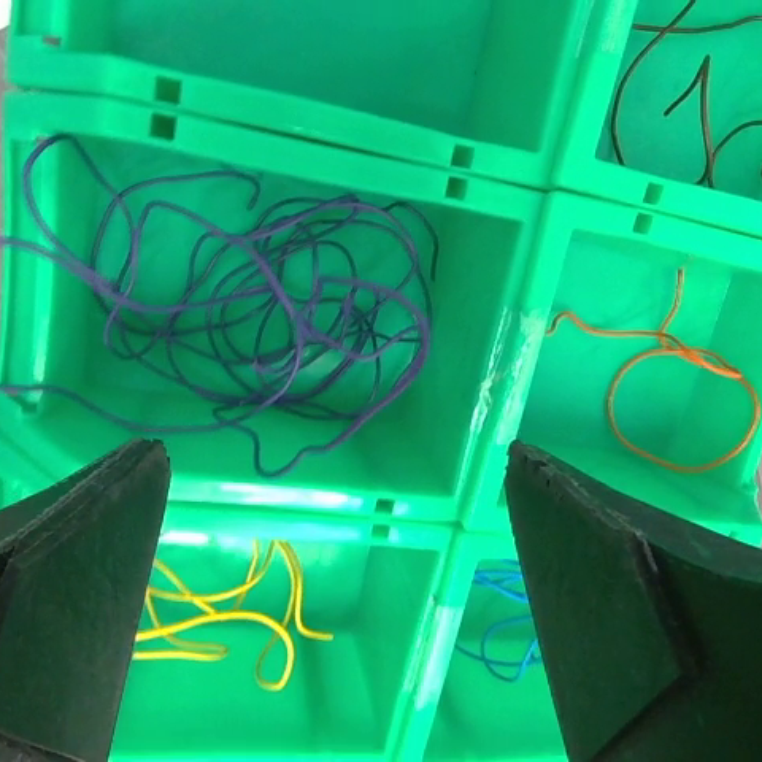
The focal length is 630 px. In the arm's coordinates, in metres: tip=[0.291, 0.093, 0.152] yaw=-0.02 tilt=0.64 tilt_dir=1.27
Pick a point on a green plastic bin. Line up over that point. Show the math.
Green plastic bin: pixel (413, 80)
Going straight down, the gripper lands at: (277, 348)
Error right in the picture ≈ 0.058 m
Error up in the picture ≈ 0.110 m
Picture right, in the arm's axes = (cos(yaw), sin(yaw)) = (cos(-0.02), sin(-0.02)) = (1.000, -0.020)
Picture up, in the arm's axes = (-sin(yaw), cos(yaw)) = (0.020, 1.000)
Move = error right × picture right + error up × picture up = 0.058 × (1.000, -0.020) + 0.110 × (0.020, 1.000) = (0.060, 0.109) m
New position = tip + move = (0.291, 0.093) + (0.060, 0.109) = (0.351, 0.202) m
Distance to move = √(0.060² + 0.109²) = 0.124 m
Lined up already (within 0.02 m)? 0.124 ≥ 0.02, so no
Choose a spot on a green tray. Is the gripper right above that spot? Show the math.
Green tray: pixel (405, 467)
Going straight down, the gripper lands at: (277, 348)
Error right in the picture ≈ 0.044 m
Error up in the picture ≈ -0.039 m
Picture right, in the arm's axes = (cos(yaw), sin(yaw)) = (cos(-0.02), sin(-0.02)) = (1.000, -0.020)
Picture up, in the arm's axes = (-sin(yaw), cos(yaw)) = (0.020, 1.000)
Move = error right × picture right + error up × picture up = 0.044 × (1.000, -0.020) + (-0.039) × (0.020, 1.000) = (0.043, -0.040) m
New position = tip + move = (0.291, 0.093) + (0.043, -0.040) = (0.334, 0.053) m
Distance to move = √(0.043² + (-0.040)²) = 0.059 m
Lined up (within 0.02 m)? 0.059 ≥ 0.02, so no
